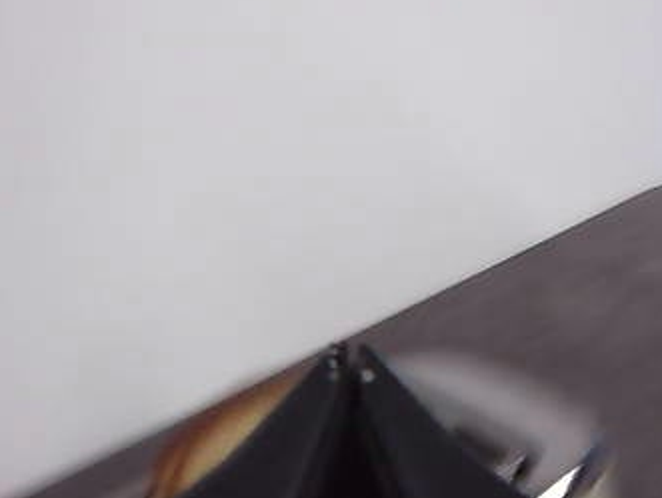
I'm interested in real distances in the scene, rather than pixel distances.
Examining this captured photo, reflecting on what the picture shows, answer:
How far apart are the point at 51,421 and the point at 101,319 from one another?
0.098 m

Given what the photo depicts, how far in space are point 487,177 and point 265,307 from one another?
0.311m

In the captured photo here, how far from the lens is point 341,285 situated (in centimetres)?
96.2

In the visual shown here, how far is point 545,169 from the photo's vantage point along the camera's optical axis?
1.091m

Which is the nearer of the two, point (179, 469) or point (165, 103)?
point (179, 469)

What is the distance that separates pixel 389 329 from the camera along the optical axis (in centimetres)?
97.9

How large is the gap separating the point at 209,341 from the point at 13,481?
20.8 cm

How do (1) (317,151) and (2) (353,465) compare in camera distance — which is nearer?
(2) (353,465)

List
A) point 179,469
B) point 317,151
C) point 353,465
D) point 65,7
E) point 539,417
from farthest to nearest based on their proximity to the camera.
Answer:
point 317,151, point 65,7, point 539,417, point 179,469, point 353,465

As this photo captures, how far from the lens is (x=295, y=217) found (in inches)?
35.82

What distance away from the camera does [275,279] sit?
91.4 centimetres

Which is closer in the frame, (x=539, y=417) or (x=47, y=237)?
(x=539, y=417)

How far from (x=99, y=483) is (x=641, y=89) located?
80.4 centimetres

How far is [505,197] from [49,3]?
562 mm

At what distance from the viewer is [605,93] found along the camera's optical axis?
1117mm

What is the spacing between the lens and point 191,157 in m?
0.832

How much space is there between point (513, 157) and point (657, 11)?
293mm

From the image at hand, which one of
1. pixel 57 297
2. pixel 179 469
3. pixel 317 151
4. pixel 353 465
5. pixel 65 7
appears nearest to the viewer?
pixel 353 465

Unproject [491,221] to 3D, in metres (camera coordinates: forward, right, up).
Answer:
(1.060, 0.188, 0.033)

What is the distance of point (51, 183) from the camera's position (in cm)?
77.1

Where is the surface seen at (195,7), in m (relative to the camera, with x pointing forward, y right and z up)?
(0.800, -0.121, 0.216)

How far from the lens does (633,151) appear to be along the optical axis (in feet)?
3.837

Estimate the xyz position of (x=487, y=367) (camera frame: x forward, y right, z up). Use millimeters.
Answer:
(866, 148, -112)
